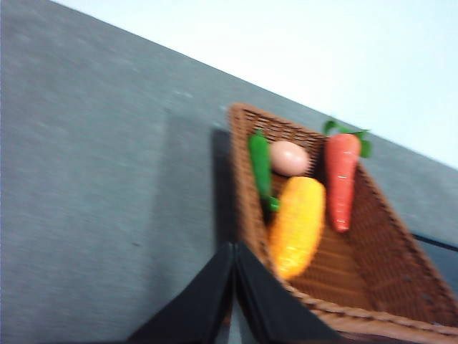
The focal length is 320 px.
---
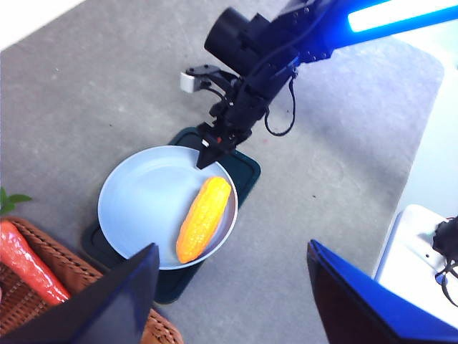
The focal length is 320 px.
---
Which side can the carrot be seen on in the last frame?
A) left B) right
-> A) left
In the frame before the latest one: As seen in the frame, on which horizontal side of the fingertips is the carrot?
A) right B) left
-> A) right
